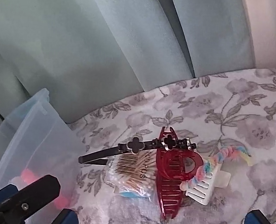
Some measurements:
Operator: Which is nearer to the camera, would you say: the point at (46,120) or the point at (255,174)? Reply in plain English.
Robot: Looking at the point at (46,120) and the point at (255,174), the camera sits closer to the point at (255,174).
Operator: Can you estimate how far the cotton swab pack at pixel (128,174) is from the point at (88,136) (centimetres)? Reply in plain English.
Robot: The estimated distance from the cotton swab pack at pixel (128,174) to the point at (88,136) is 24.7 centimeters.
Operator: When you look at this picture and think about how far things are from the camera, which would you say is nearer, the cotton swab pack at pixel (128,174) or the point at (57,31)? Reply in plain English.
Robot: The cotton swab pack at pixel (128,174) and the point at (57,31) differ in depth, and the closer of them is the cotton swab pack at pixel (128,174).
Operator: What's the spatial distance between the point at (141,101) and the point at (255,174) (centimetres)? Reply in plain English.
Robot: Straight-line distance, the point at (141,101) to the point at (255,174): 29.3 centimeters.
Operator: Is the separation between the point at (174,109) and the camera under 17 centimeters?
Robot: No
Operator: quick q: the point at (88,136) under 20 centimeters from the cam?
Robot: No
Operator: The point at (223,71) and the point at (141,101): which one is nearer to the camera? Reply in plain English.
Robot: In the depth comparison of the point at (223,71) and the point at (141,101), the closer one is the point at (223,71).
